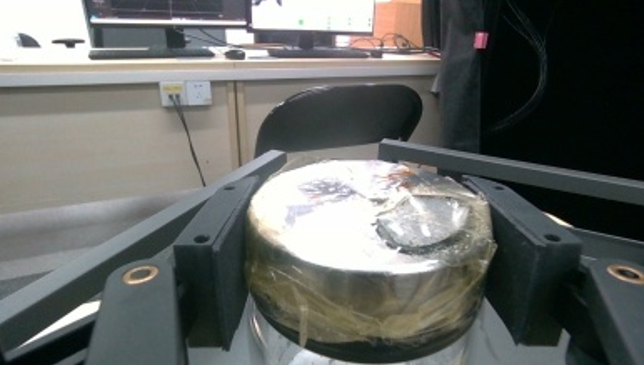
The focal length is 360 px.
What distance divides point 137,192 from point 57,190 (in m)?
0.26

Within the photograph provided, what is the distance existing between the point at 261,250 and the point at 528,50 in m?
1.52

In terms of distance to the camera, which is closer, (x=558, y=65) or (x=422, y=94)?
(x=558, y=65)

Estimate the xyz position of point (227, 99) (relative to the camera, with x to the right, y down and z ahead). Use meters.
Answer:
(-0.363, -0.321, 1.397)

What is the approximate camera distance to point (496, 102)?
1.40 m

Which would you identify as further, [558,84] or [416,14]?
[416,14]

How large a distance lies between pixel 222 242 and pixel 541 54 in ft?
4.96

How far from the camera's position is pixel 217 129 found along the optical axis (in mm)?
1429

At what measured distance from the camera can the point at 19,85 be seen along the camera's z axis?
3.687ft

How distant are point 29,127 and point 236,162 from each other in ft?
2.26

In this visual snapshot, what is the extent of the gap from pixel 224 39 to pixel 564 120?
1471 millimetres

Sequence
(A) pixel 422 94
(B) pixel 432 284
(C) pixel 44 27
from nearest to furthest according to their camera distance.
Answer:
(B) pixel 432 284 → (A) pixel 422 94 → (C) pixel 44 27

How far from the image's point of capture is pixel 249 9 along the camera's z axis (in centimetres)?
155.8

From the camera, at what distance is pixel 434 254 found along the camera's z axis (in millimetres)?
71

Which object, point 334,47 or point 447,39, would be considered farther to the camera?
point 334,47

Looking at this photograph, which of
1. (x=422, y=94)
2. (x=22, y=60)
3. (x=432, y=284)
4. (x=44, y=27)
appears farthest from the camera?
(x=44, y=27)

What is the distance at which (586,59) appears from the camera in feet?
3.85

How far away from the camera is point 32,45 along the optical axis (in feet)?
5.28

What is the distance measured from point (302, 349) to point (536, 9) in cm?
155.0

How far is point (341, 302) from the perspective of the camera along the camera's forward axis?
0.07 metres

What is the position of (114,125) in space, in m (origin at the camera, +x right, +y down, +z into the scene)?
(-0.736, -0.201, 1.284)

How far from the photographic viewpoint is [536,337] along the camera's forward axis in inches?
2.92

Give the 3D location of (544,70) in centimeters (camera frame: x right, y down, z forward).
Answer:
(78.9, -39.6, 126.7)
